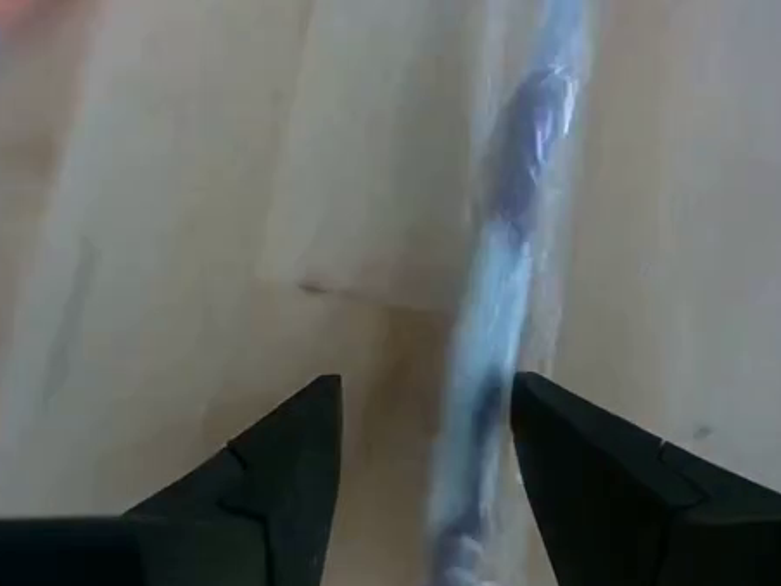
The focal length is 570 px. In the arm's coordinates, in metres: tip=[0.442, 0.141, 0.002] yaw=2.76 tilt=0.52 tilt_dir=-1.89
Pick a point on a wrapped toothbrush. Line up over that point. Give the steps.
Wrapped toothbrush: at (501, 329)
Where the gripper would land: (438, 402)
Offset right in the image ~ 0.014 m
Offset up in the image ~ 0.014 m
Image right, in the arm's axes = (cos(yaw), sin(yaw)) = (cos(2.76), sin(2.76)) = (-0.928, 0.372)
Image up, in the arm's axes = (-sin(yaw), cos(yaw)) = (-0.372, -0.928)
Move = offset right * image right + offset up * image up = 0.014 * (-0.928, 0.372) + 0.014 * (-0.372, -0.928) = (-0.018, -0.008) m
Goal = tip + move = (0.442, 0.141) + (-0.018, -0.008) = (0.424, 0.133) m
Distance to move = sqrt((-0.018)**2 + (-0.008)**2) = 0.01970 m
Lined up before moving (within 0.02 m)? 0.01970 < 0.02, so yes
